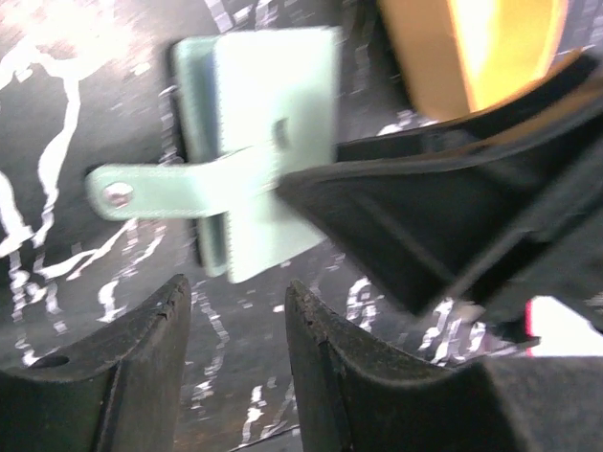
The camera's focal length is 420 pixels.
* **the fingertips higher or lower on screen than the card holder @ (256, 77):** lower
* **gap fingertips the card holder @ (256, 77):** 0.08 m
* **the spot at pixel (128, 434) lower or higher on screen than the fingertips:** lower
